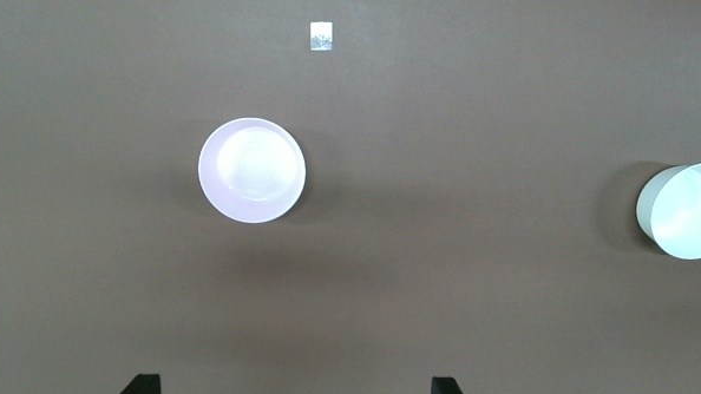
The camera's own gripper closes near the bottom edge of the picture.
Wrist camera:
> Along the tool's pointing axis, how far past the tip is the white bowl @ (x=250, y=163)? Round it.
Approximately 40 centimeters.
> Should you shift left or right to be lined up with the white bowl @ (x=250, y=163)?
Left.
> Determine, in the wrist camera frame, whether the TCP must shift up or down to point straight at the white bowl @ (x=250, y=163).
Up.
